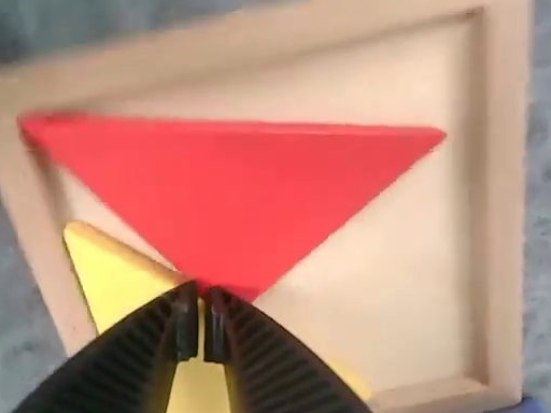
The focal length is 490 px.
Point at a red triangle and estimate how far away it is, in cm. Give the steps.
Pixel: (232, 200)
Endpoints: (227, 286), (232, 122)
Size in pixels = sqrt((232 - 227)^2 + (286 - 122)^2) = 164 px
True size: about 4.3 cm
Depth = focal length * true size / size in pixels = 490 * 4.3 / 164 = 12.8 cm
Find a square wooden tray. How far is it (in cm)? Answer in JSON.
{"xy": [410, 294], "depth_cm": 13.8}
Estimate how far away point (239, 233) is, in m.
0.124
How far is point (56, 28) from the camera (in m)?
0.105
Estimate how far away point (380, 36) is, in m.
0.109
